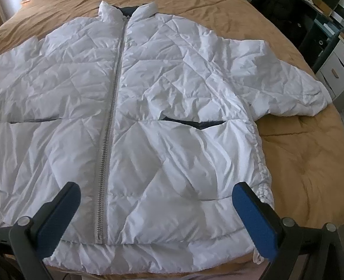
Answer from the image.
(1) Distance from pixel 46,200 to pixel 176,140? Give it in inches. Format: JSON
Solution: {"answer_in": 8.7}
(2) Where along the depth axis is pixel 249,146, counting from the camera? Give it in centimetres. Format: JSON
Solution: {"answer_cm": 27.2}
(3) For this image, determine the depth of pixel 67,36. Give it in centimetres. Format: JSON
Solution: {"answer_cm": 39.4}
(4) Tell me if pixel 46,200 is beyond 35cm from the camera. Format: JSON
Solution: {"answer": false}
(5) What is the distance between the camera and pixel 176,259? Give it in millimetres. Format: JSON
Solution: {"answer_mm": 210}
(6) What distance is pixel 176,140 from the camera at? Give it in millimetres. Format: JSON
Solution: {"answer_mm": 287}
